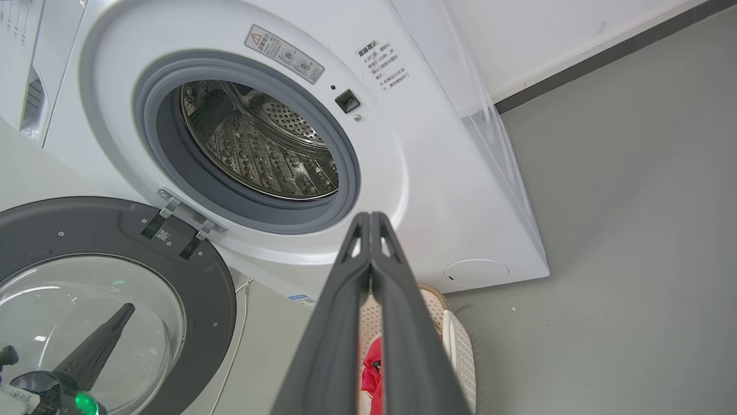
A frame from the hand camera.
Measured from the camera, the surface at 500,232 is 16.8 inches away.
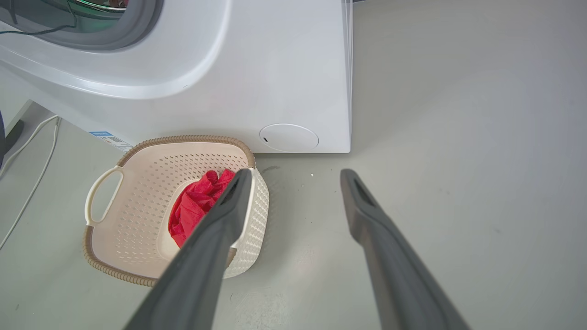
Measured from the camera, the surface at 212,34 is 10.3 inches away.
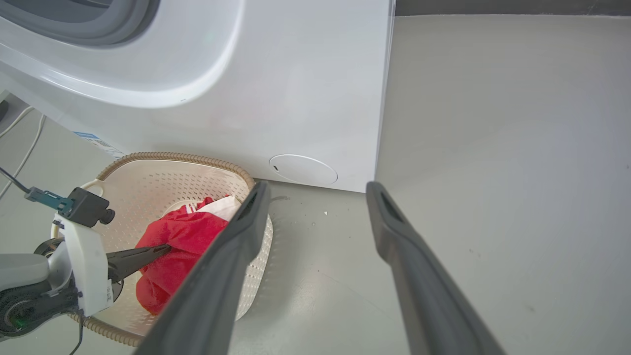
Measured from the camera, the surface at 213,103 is 11.1 inches away.
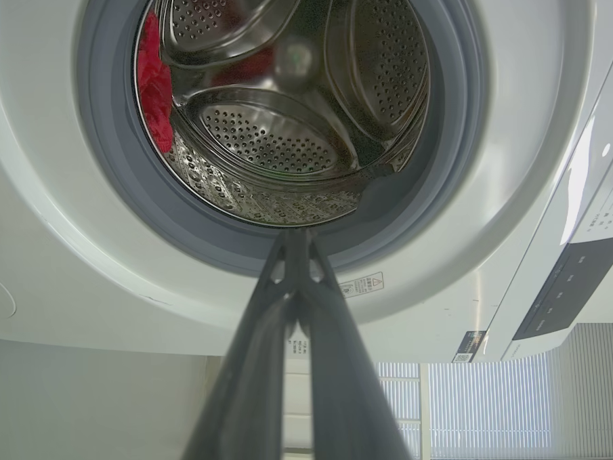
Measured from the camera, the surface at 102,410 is 31.9 inches away.
